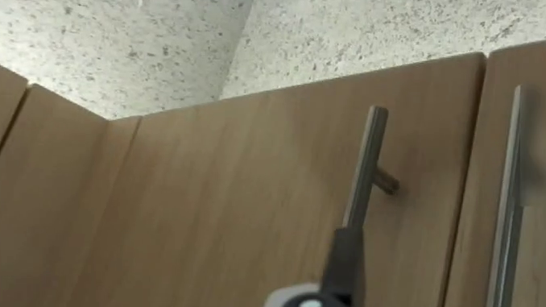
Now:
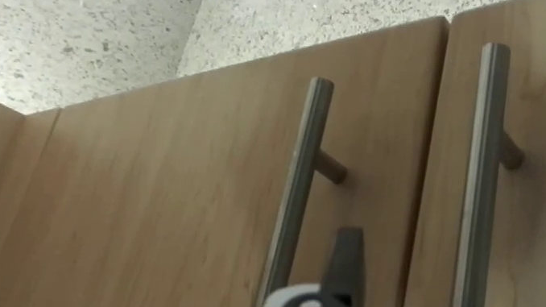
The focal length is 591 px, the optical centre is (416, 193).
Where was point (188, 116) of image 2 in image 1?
[257, 129]
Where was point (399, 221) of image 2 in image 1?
[442, 228]
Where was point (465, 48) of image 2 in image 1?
[499, 81]
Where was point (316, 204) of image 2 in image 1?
[373, 212]
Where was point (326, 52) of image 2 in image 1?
[380, 78]
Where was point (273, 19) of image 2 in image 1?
[318, 26]
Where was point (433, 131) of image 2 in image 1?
[472, 152]
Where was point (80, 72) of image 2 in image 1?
[143, 75]
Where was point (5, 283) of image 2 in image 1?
[98, 268]
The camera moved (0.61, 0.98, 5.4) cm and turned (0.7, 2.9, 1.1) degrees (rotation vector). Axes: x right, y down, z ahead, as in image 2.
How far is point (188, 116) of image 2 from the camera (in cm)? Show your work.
Match in image 1: (257, 129)
Lens distortion: small
Without the rotation = (257, 129) rotated by (-0.7, -2.9, -1.1) degrees = (224, 139)
Shift in x = 224 − 188 = 36 px
Pixels from centre = 224 − 416 = -192 px
Depth = (focal length × move right − pixels from centre × move ahead) ÷ shift = (591 × 0.61 − (-192) × 5.4) ÷ 36 = (360.51 − (-1036.8)) ÷ 36 = 1397.31 ÷ 36 = 38.8 cm
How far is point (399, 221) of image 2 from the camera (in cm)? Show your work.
Match in image 1: (442, 228)
Lens distortion: small
Without the rotation = (442, 228) rotated by (-0.7, -2.9, -1.1) degrees = (413, 235)
Shift in x = 413 − 399 = 14 px
Pixels from centre = 413 − 416 = -3 px
Depth = (focal length × move right − pixels from centre × move ahead) ÷ shift = (591 × 0.61 − (-3) × 5.4) ÷ 14 = (360.51 − (-16.2)) ÷ 14 = 376.71 ÷ 14 = 26.9 cm
